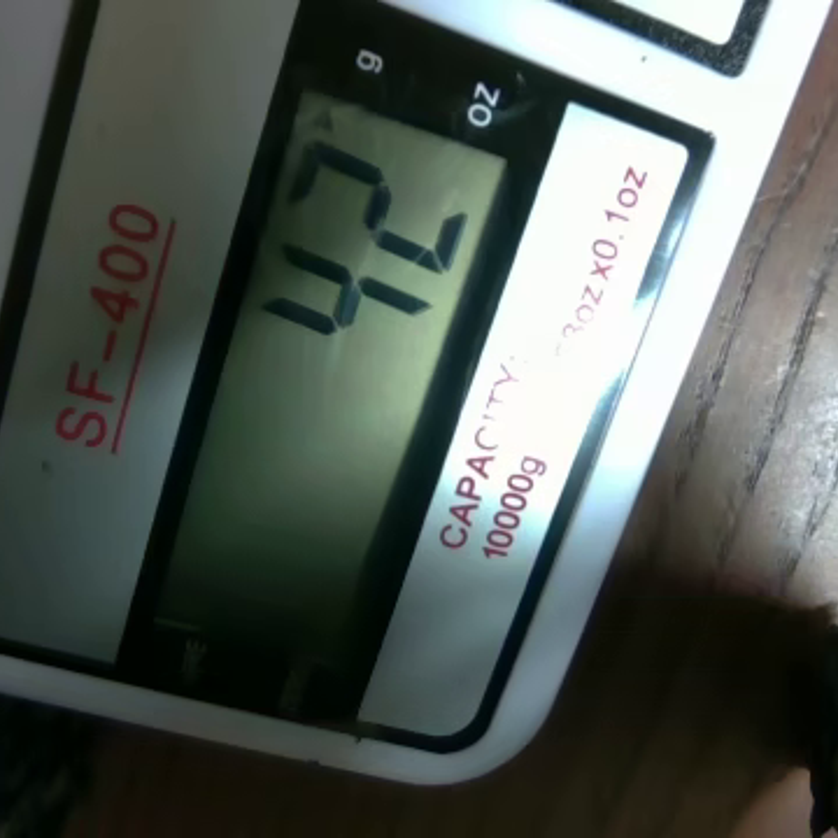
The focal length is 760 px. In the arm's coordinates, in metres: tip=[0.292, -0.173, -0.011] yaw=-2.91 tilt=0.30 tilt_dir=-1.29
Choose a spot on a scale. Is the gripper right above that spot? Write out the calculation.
Scale: pixel (210, 287)
Going straight down, the gripper lands at: (447, 687)
Gap right in the image ≈ -0.021 m
Gap up in the image ≈ 0.049 m
Image right, in the arm's axes = (cos(yaw), sin(yaw)) = (cos(-2.91), sin(-2.91)) = (-0.973, -0.230)
Image up, in the arm's axes = (-sin(yaw), cos(yaw)) = (0.230, -0.973)
Move = gap right * image right + gap up * image up = -0.021 * (-0.973, -0.230) + 0.049 * (0.230, -0.973) = (0.032, -0.043) m
New position = tip + move = (0.292, -0.173) + (0.032, -0.043) = (0.324, -0.216) m
Distance to move = sqrt(0.032^2 + (-0.043)^2) = 0.054 m
Lined up (within 0.02 m)? 0.054 >= 0.02, so no
